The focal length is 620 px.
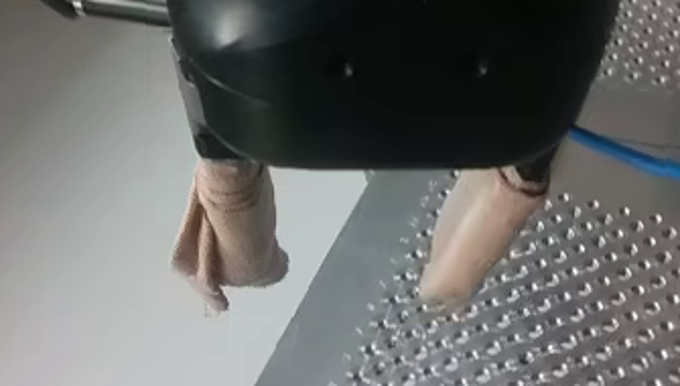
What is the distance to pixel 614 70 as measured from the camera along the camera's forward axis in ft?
1.72

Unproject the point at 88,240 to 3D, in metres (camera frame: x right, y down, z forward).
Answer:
(-0.582, 0.110, 1.411)

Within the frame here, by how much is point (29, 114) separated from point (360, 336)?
1.69m

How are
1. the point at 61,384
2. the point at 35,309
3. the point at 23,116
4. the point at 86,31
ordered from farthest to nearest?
the point at 86,31 > the point at 23,116 > the point at 35,309 > the point at 61,384

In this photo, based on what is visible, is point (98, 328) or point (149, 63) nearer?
point (98, 328)

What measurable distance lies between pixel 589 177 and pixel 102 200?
127.9 cm

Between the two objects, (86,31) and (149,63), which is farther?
(86,31)

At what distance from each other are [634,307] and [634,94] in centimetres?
19.5

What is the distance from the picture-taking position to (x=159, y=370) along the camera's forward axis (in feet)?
3.77

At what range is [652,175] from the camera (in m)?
0.45

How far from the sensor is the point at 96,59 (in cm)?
189.6

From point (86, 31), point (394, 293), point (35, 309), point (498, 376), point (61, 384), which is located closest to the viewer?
point (498, 376)

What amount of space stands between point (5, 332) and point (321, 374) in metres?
1.16

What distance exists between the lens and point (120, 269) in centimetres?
132.9

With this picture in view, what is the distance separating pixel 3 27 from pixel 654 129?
7.383 feet

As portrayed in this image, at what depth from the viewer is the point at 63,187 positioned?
155.0cm

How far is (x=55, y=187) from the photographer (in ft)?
5.11

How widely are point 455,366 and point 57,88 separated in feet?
5.83

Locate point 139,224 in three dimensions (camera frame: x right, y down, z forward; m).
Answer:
(-0.460, 0.072, 1.400)

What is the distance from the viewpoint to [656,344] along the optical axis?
14.53 inches

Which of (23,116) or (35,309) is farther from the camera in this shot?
(23,116)

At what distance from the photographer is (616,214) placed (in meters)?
0.43

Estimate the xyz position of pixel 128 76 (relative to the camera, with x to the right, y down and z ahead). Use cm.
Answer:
(-61.1, -33.7, 179.7)
